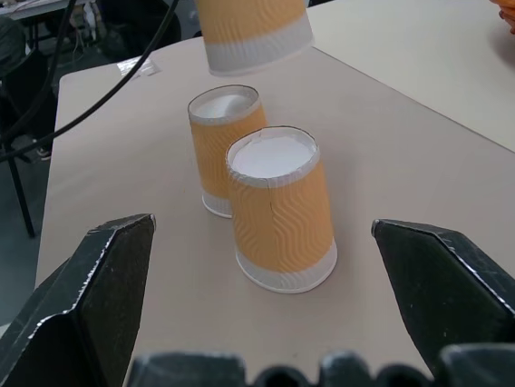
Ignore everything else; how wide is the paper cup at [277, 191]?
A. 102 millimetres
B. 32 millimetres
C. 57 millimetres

C. 57 millimetres

